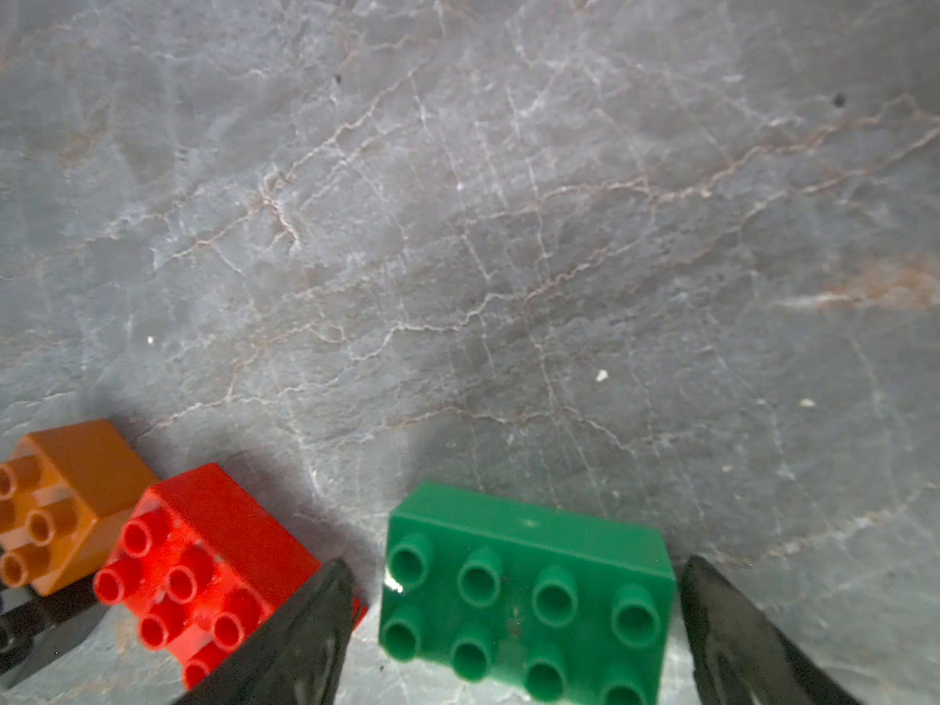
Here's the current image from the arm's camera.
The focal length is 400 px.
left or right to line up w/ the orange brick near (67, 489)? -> left
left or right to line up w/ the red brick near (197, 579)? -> left
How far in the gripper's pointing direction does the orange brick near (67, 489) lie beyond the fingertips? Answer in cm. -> 1.7
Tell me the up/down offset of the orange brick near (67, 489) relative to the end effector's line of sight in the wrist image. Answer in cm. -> 0.8 up
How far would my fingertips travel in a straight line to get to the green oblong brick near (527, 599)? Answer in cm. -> 1.2
